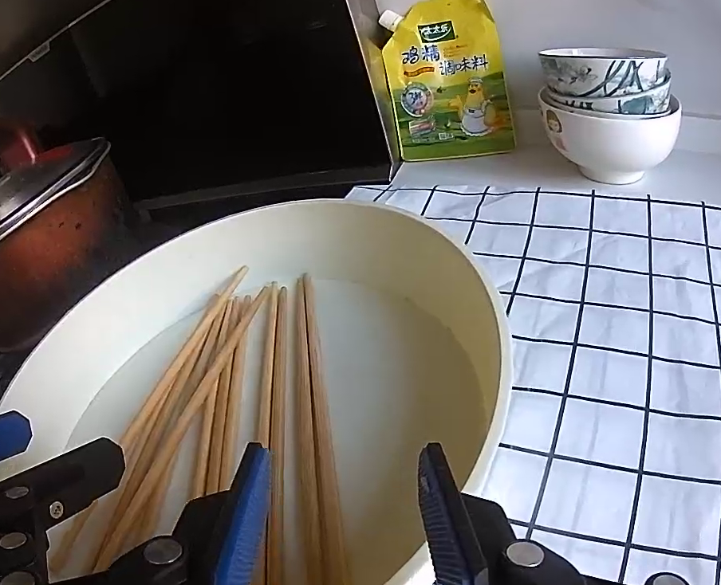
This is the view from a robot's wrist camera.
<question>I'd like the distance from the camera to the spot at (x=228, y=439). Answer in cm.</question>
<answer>24.2 centimetres</answer>
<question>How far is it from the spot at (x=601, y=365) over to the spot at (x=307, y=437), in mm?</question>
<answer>167 millimetres</answer>
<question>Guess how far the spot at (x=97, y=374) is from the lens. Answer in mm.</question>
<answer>308 millimetres</answer>
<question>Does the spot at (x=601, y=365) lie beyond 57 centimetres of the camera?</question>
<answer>no</answer>
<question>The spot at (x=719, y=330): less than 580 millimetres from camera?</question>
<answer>yes</answer>
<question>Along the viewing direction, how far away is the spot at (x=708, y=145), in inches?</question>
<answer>16.3 inches</answer>
